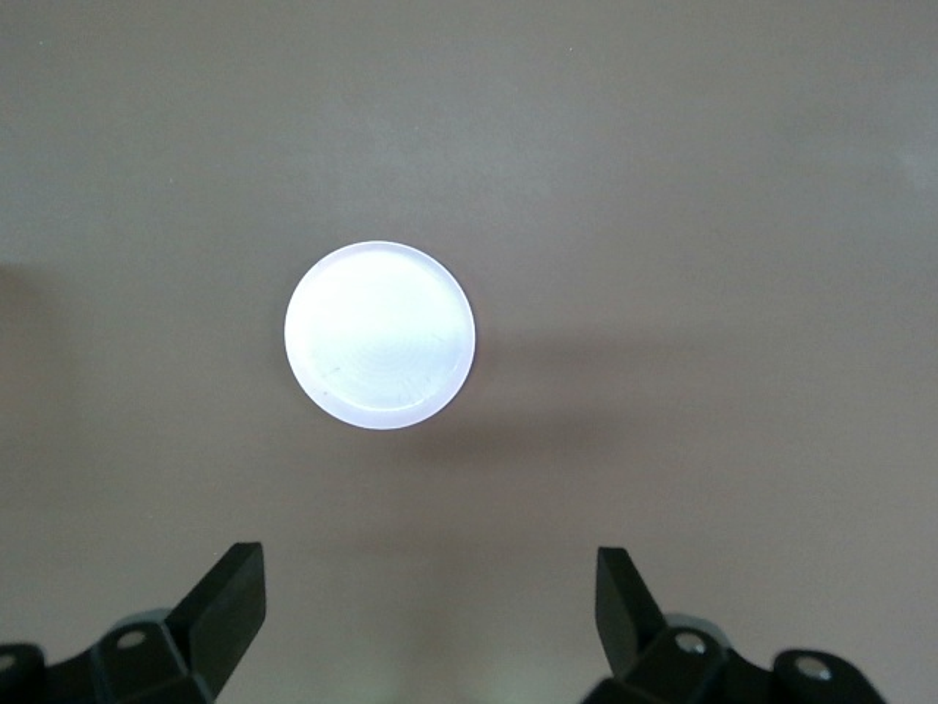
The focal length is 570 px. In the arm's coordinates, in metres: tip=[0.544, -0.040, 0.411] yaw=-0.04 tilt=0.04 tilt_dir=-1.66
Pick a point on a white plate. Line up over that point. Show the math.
White plate: pixel (378, 329)
Spot straight below the gripper: (458, 351)
Offset right in the image ≈ -0.078 m
Offset up in the image ≈ 0.022 m
Image right, in the arm's axes = (cos(yaw), sin(yaw)) = (cos(-0.04), sin(-0.04)) = (0.999, -0.040)
Image up, in the arm's axes = (-sin(yaw), cos(yaw)) = (0.040, 0.999)
Move = offset right × image right + offset up × image up = -0.078 × (0.999, -0.040) + 0.022 × (0.040, 0.999) = (-0.077, 0.025) m
Target = tip + move = (0.544, -0.040) + (-0.077, 0.025) = (0.467, -0.015) m
Distance to move = √((-0.077)² + 0.025²) = 0.081 m
Lined up already (within 0.02 m)? 0.081 ≥ 0.02, so no
